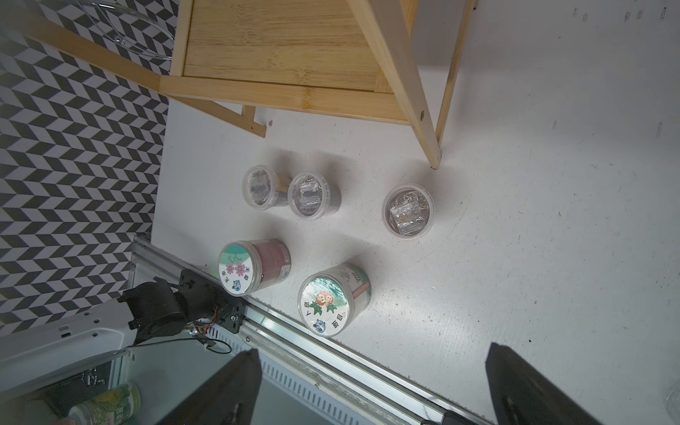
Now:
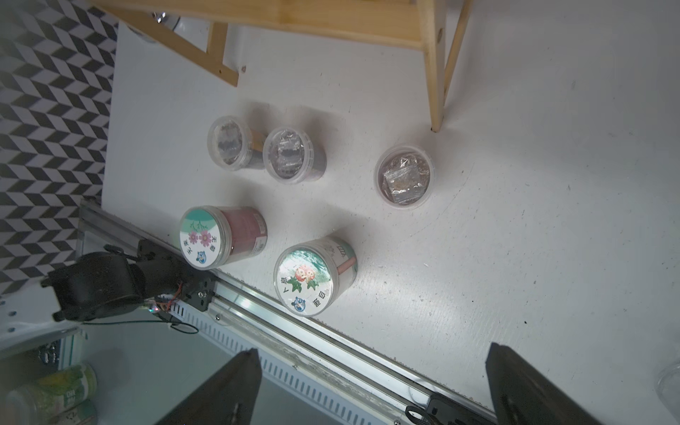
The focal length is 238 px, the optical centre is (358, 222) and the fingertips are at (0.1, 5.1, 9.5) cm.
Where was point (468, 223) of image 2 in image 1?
[469, 249]
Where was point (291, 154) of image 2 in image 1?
[311, 195]
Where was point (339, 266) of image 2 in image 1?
[354, 291]
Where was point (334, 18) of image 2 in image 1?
[342, 105]
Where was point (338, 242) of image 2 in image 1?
[353, 268]
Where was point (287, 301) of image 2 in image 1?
[309, 323]
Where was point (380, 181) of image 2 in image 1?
[387, 216]
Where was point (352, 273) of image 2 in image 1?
[366, 297]
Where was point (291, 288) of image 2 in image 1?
[313, 311]
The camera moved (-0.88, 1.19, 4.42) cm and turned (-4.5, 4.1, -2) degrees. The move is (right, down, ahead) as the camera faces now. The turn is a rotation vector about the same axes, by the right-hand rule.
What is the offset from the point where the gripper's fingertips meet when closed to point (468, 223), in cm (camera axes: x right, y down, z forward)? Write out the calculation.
In image 1: (469, 249)
Lens distortion: small
With the camera's turn undone = (469, 249) rotated by (4.5, -4.1, 2) degrees = (448, 233)
Disparity in x = 448 - 468 = -20 px
Pixels from centre = 448 - 358 = 90 px
Depth = (focal length · move right - pixels from centre · move ahead) / disparity = (238 · (-0.88) - 90 · 4.42) / (-20) = (-209.44 - 397.8) / (-20) = -607.24 / (-20) = 30.4 cm
Right of the camera ≈ 13.9 cm
Down from the camera ≈ 0.1 cm
From the fingertips = (right, down, depth) - fingertips = (13.9, 0.1, 30.4) - (0.1, 5.1, 9.5) = (13.8, -5.0, 20.9) cm
Between the fingers? no
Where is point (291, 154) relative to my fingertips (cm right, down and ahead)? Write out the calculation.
In image 1: (311, 195)
Lens distortion: small, but non-square pixels can throw off triangulation
Estimated depth ≈ 30.4 cm
Right of the camera ≈ -8.6 cm
Down from the camera ≈ -8.1 cm
From the fingertips = (right, down, depth) - fingertips = (-8.6, -8.1, 30.4) - (0.1, 5.1, 9.5) = (-8.7, -13.2, 20.9) cm
Between the fingers? no
